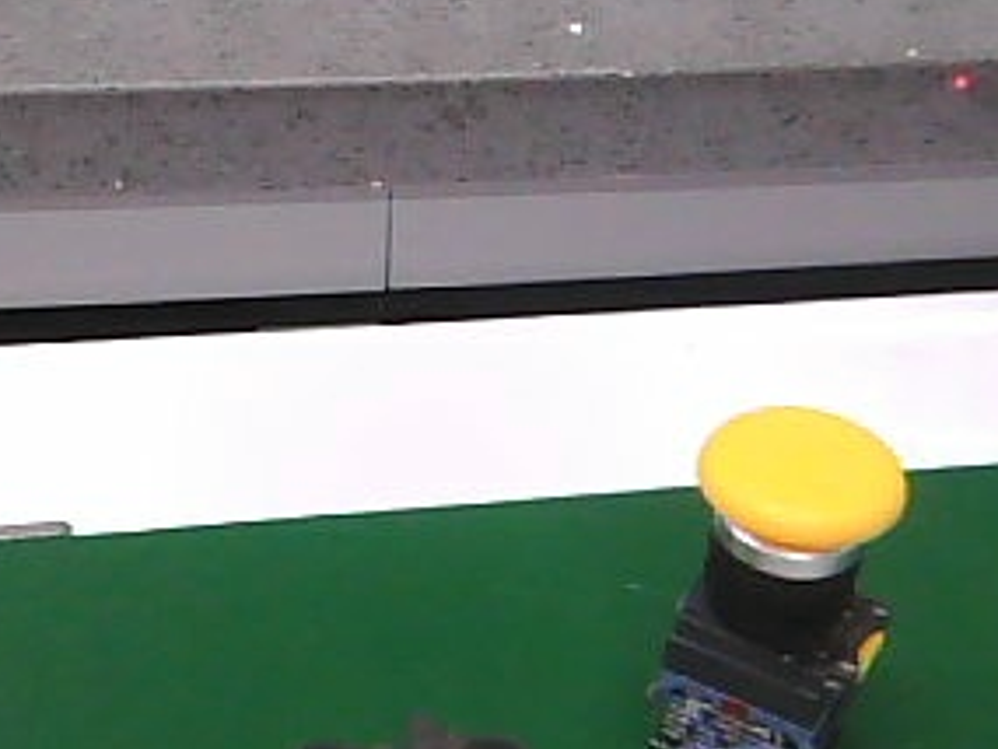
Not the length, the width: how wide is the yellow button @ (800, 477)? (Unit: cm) around 3.6 centimeters
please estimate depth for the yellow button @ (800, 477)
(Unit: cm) around 30.4 centimeters
